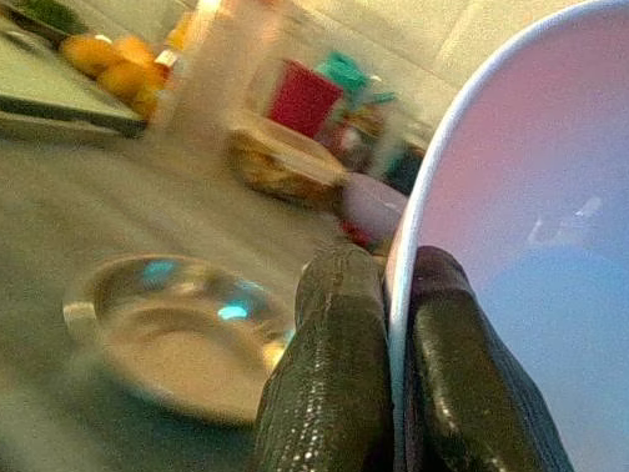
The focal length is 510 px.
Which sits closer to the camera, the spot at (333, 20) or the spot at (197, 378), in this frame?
The spot at (197, 378).
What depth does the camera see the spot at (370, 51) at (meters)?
Around 0.925 meters.
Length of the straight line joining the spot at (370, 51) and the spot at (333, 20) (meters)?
Around 0.096 meters.
